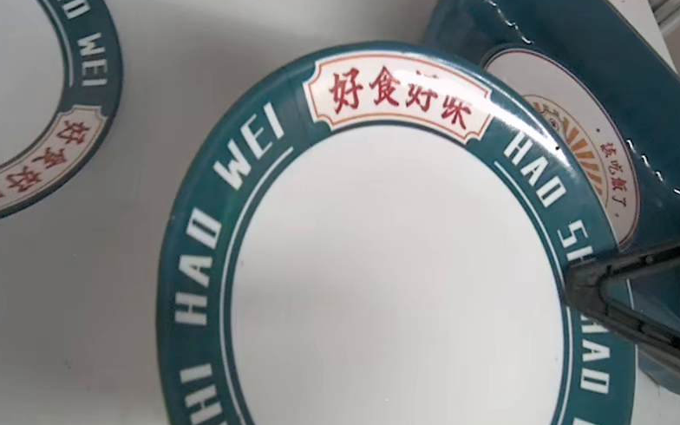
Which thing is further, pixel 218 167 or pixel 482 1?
pixel 482 1

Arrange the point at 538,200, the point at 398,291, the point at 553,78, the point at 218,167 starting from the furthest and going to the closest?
1. the point at 553,78
2. the point at 538,200
3. the point at 398,291
4. the point at 218,167

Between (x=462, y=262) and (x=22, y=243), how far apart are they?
18.6cm

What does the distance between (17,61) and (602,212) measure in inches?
10.65

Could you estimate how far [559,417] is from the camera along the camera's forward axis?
0.212m

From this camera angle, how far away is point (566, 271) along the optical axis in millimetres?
229

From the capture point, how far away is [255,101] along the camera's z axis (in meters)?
0.182

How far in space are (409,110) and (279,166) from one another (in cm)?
5.6

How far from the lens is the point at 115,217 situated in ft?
0.939

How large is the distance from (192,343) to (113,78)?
7.04 inches

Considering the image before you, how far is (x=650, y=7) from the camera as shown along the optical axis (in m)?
0.768

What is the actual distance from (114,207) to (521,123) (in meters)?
0.189

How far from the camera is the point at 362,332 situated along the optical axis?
193 millimetres

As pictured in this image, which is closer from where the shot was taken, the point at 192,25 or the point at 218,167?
the point at 218,167

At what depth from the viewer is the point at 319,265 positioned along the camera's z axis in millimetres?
191

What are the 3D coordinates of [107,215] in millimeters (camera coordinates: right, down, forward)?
(-106, 3, 285)

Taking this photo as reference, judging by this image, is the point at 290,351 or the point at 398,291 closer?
the point at 290,351

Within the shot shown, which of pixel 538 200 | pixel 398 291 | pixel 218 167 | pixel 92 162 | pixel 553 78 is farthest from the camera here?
pixel 553 78

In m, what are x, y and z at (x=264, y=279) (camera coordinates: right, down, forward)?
(-0.022, 0.020, 0.180)

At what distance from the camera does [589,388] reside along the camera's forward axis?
0.217 meters

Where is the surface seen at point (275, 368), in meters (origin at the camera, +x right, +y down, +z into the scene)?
(-0.018, 0.044, 0.175)

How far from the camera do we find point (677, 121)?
1.682 feet

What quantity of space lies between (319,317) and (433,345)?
0.045 meters
